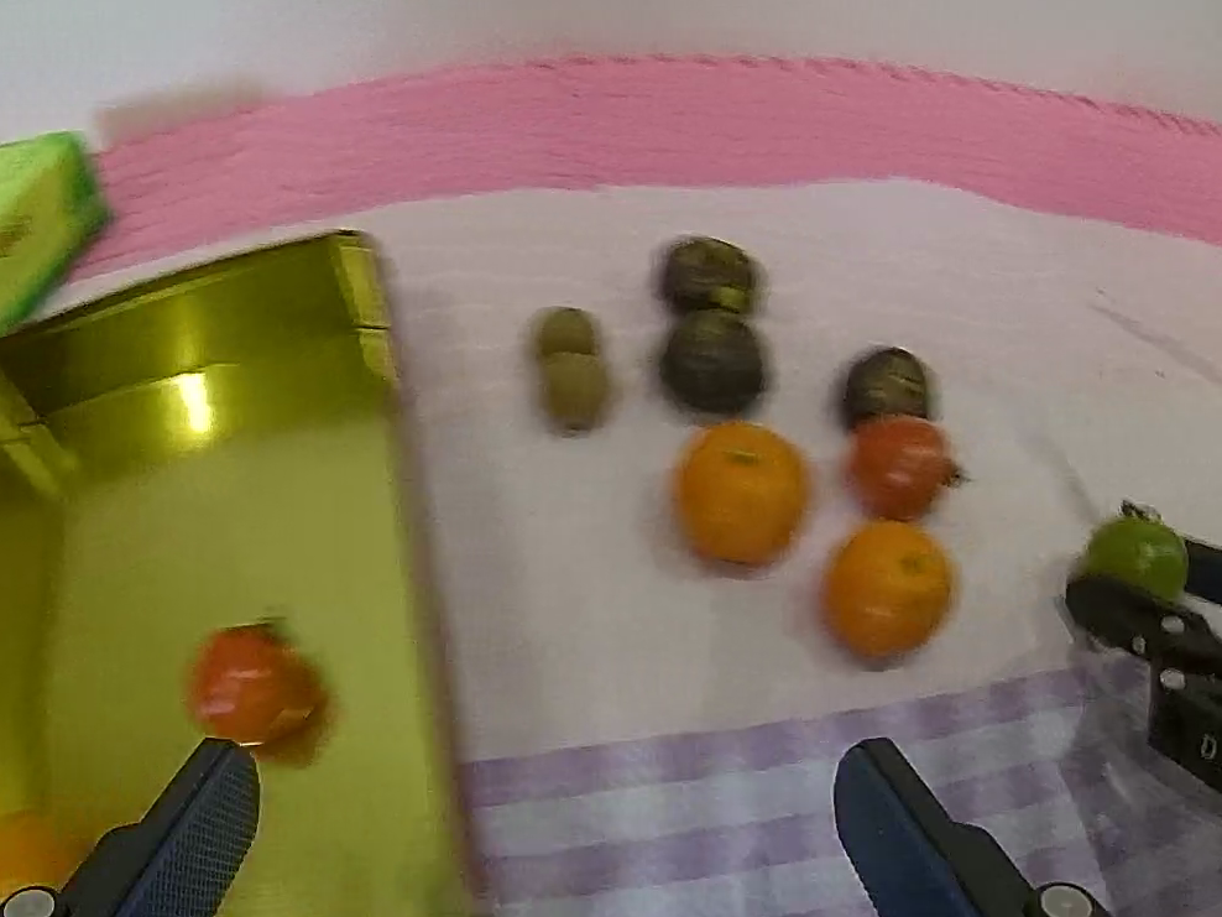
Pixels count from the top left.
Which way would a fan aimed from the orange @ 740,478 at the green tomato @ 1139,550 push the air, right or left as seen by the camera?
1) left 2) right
2
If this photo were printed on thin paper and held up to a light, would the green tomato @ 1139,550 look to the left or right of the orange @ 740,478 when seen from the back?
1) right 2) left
2
